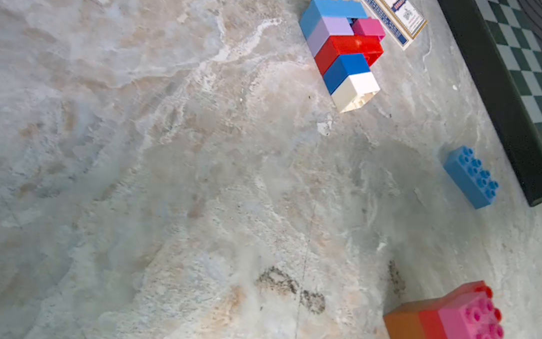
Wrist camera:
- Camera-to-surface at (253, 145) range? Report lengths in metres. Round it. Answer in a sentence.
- The camera sees the surface at (253, 145) at a depth of 0.27 m.
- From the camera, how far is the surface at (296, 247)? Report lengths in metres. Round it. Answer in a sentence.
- Along the camera's viewing axis, the surface at (296, 247) is 0.25 m out.
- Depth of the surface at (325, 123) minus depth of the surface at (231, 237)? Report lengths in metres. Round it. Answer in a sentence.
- The difference in camera distance, the surface at (325, 123) minus the surface at (231, 237), is 0.07 m.
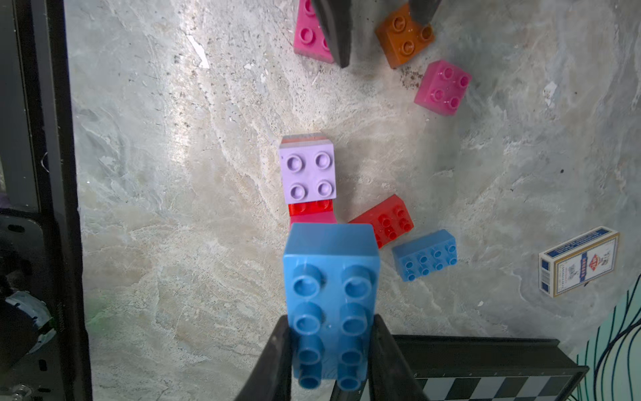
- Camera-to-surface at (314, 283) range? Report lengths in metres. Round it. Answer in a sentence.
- The camera sees the surface at (314, 283) at a depth of 0.07 m.
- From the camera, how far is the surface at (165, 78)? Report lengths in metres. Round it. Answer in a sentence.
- Along the camera's viewing axis, the surface at (165, 78) is 0.17 m out.
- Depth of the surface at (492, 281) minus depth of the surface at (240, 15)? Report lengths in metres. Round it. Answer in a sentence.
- The difference in camera distance, the surface at (492, 281) minus the surface at (240, 15), is 0.13 m.
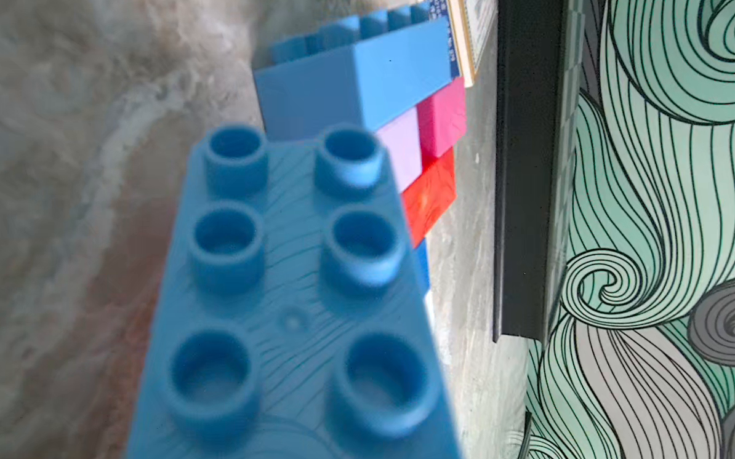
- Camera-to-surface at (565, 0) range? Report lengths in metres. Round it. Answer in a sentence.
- The camera sees the surface at (565, 0) at a depth of 0.34 m.
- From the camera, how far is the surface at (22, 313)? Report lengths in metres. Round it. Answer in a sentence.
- Along the camera's viewing axis, the surface at (22, 313) is 0.06 m out.
